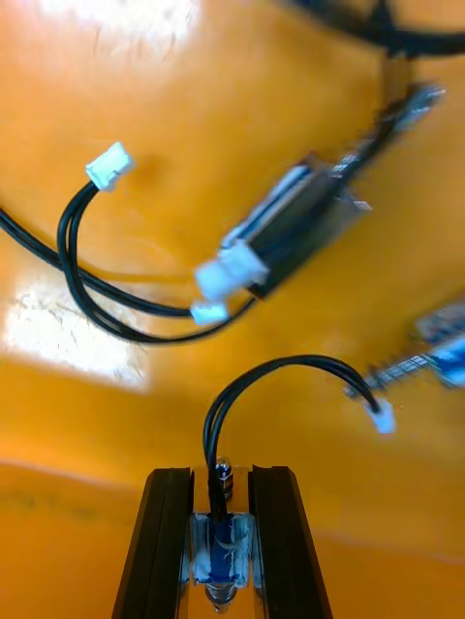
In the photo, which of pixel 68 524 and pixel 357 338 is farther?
pixel 68 524

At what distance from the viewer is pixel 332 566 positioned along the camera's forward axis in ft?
0.47

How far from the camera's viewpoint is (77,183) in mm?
90

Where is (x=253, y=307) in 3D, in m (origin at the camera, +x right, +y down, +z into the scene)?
(0.008, 0.002, 0.104)

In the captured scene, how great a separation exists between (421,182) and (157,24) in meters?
0.07

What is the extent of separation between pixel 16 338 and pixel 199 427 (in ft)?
0.21

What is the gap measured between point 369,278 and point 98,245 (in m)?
0.07

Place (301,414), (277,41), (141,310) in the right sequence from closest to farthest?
(277,41) → (141,310) → (301,414)

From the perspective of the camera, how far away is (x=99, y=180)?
72 millimetres

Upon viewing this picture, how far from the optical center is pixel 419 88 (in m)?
0.07

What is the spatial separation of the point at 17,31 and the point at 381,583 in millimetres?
203

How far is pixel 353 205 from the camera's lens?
0.07 meters

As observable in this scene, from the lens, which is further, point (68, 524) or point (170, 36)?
point (68, 524)

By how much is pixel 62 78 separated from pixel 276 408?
0.11m

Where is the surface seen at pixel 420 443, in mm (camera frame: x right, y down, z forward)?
(66, 48, 126)

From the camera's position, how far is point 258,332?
0.11 metres

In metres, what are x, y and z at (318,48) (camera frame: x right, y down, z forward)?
(0.019, -0.050, 0.075)

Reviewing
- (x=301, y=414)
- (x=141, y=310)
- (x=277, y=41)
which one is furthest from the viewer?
(x=301, y=414)

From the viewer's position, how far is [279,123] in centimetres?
8.2

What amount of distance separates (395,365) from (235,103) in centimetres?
7.8

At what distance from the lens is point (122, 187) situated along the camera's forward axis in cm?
9.0

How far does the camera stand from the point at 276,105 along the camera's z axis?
8.0 centimetres
